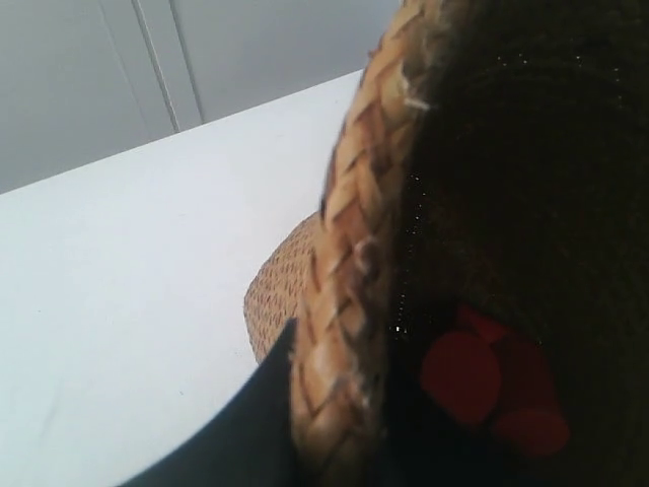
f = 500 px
Distance (point (63, 111), the white table @ (123, 303)) - 0.271 m
point (258, 430) distance from lens - 0.068 m
point (184, 84) farther than the white table @ (123, 303) by - 0.168 m
depth reading for point (128, 56) - 0.619 m
point (263, 140) behind point (105, 298) (depth) - 0.174 m
